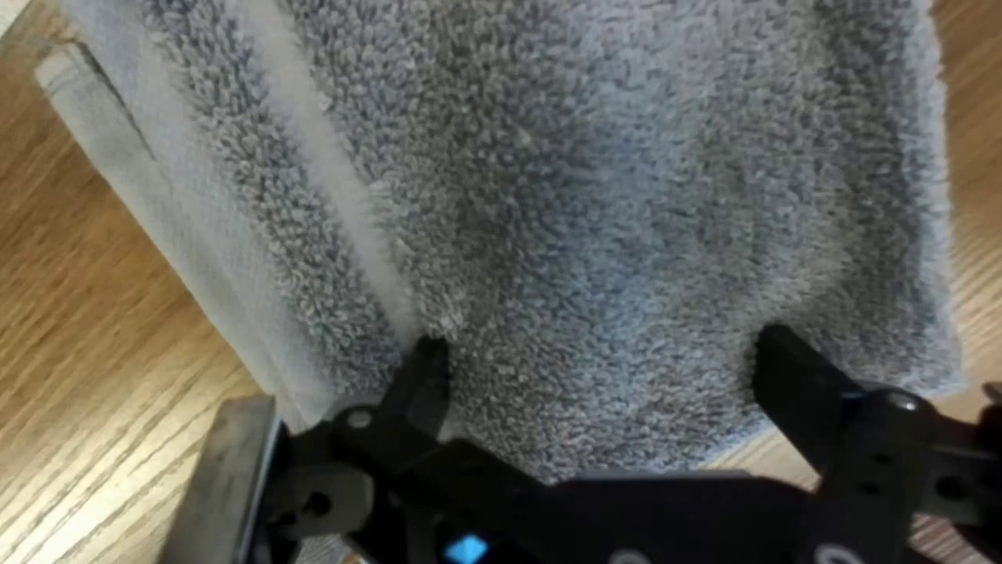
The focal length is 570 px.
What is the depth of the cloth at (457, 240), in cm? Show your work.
Real size ≈ 19.9 cm
Edge pixels: (151, 240), (950, 240)
Apparent size = 950 - 151 = 799 px
Depth = focal length · real size / apparent size = 570 · 19.9 / 799 = 14.2 cm
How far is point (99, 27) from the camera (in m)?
0.123
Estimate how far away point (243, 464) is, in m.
0.095
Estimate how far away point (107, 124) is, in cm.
13.2
